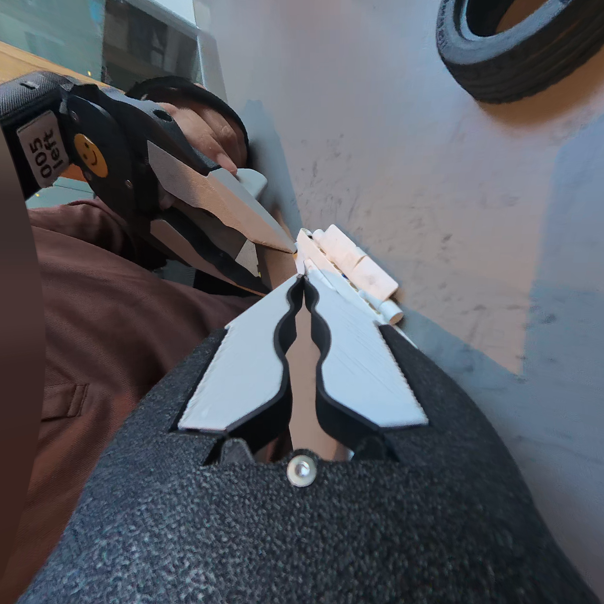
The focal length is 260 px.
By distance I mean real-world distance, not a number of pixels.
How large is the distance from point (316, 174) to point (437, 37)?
0.09m

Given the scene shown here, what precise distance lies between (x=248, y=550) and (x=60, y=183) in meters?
2.52

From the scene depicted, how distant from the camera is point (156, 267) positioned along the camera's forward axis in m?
0.43

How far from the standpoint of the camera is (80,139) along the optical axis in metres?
0.17

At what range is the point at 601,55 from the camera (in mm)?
67

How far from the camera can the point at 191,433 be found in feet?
0.21

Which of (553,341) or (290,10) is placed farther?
(290,10)

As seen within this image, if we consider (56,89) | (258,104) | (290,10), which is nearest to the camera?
(56,89)

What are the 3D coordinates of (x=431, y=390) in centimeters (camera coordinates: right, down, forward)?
(3.7, 2.5, 7.3)

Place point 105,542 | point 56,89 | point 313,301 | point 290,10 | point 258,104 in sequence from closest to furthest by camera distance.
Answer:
point 105,542
point 313,301
point 56,89
point 290,10
point 258,104

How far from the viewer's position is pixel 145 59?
3180 millimetres

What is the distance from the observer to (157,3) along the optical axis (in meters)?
2.93

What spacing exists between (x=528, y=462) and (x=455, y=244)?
0.240ft

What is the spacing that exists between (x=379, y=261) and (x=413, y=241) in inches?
0.73

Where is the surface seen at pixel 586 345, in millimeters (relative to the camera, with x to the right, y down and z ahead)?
(76, 12, 68)

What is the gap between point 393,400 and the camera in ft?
0.23

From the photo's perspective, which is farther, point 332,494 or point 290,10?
point 290,10

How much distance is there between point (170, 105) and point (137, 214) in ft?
0.25

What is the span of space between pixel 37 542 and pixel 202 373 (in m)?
0.23

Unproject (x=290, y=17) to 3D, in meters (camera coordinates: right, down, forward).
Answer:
(-0.008, -0.205, 0.190)

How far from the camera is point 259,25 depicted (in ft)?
0.76

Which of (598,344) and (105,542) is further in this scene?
(598,344)

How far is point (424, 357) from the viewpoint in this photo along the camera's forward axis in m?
0.08
